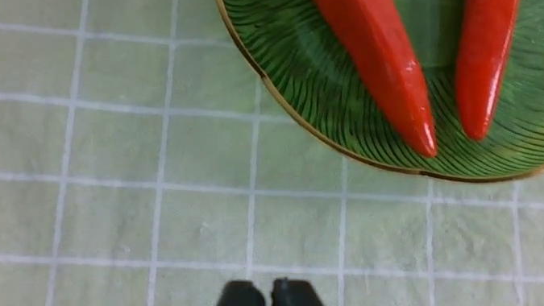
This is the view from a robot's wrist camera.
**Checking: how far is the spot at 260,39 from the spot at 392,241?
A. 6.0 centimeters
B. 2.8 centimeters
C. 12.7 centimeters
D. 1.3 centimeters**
C. 12.7 centimeters

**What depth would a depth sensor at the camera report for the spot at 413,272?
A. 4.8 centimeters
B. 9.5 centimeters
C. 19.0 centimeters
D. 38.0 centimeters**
D. 38.0 centimeters

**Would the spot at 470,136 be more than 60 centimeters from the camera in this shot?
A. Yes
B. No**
B. No

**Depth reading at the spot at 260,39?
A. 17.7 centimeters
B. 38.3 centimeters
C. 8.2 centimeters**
B. 38.3 centimeters

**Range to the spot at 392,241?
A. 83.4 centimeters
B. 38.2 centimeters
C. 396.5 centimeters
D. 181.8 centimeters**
B. 38.2 centimeters

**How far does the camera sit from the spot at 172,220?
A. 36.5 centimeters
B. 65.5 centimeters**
A. 36.5 centimeters

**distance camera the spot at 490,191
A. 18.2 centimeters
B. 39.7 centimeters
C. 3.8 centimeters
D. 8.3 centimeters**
B. 39.7 centimeters

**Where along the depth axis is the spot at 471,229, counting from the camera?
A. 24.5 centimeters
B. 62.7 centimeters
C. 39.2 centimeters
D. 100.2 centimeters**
C. 39.2 centimeters

